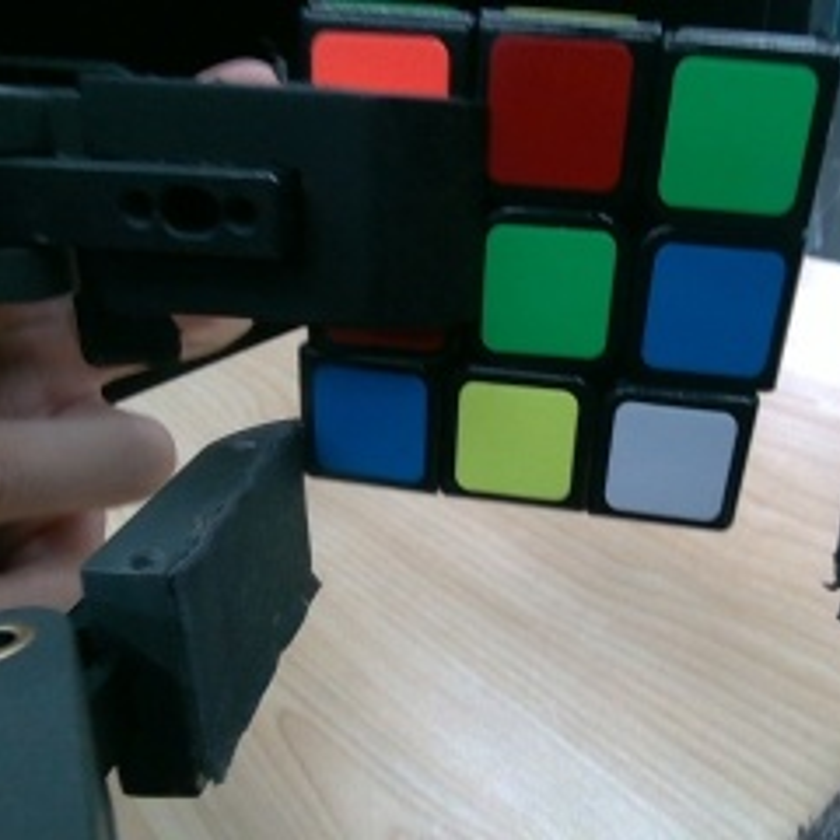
Test: the cube at (561, 264) width greater than 2.2 cm? Return a boolean. False
From the camera, how far is the cube at (561, 264) (centimeters)? About 7.0 cm
